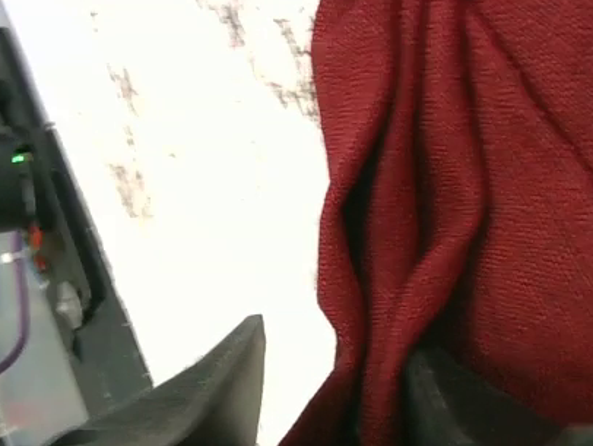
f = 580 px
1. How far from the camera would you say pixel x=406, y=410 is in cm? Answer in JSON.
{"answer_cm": 11.1}
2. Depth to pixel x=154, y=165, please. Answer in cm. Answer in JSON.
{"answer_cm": 26.2}
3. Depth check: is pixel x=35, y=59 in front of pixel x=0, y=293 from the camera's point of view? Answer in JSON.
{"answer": true}
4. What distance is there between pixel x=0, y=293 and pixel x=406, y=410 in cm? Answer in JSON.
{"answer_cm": 54.0}
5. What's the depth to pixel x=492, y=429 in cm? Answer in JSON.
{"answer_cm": 7.2}
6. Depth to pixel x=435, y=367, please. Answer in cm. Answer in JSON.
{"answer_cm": 10.1}
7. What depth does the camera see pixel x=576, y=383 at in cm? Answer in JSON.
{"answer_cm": 10.9}
